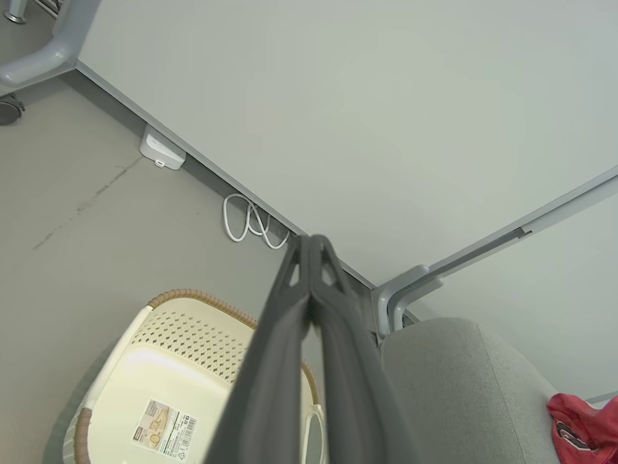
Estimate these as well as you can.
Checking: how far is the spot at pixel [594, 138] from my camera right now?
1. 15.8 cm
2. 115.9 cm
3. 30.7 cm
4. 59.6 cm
4
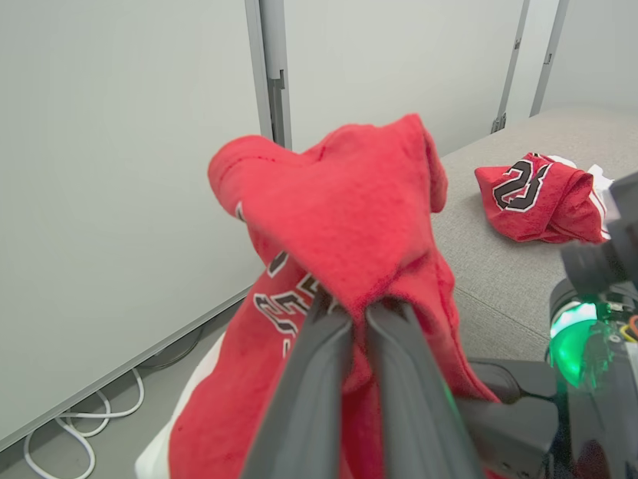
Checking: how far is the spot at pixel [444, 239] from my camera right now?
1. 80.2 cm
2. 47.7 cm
2
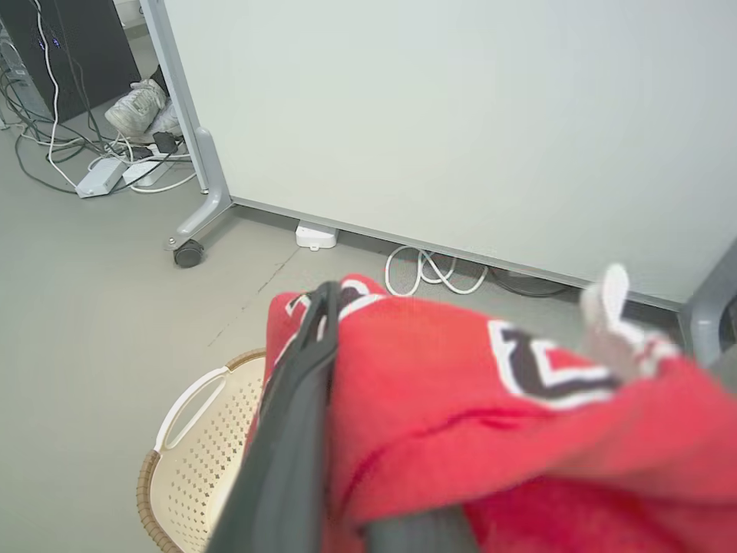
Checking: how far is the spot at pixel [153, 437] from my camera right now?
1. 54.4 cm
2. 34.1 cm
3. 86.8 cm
1
